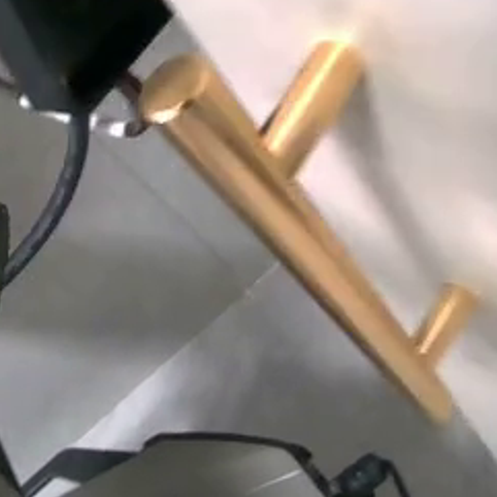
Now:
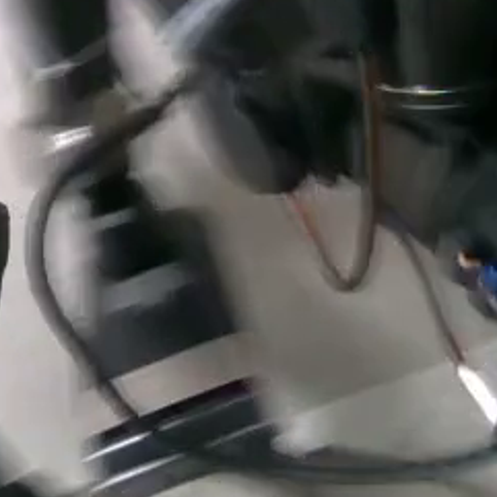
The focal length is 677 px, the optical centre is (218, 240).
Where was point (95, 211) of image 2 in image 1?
out of view
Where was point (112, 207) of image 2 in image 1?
out of view
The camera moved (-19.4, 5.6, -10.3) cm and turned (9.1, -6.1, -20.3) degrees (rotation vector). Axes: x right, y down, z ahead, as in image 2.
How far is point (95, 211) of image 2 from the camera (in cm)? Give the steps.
Match in image 1: out of view, so can't triangulate
Estimated depth ≈ 60.1 cm
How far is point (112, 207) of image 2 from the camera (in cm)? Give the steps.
Match in image 1: out of view, so can't triangulate
Estimated depth ≈ 60.0 cm
